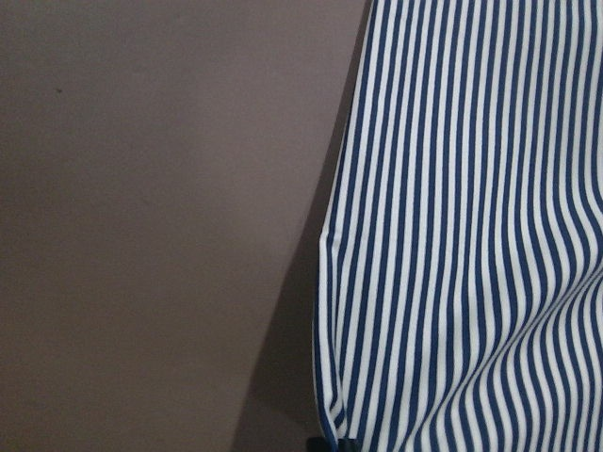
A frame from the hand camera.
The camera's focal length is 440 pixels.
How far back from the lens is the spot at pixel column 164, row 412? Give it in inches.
8.2
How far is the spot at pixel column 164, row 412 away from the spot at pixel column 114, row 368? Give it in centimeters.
3.2
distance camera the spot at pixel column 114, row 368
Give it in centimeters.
21.0
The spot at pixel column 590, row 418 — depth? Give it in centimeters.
22.5
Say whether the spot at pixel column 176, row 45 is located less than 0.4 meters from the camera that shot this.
Yes
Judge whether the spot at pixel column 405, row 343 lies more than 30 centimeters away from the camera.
No
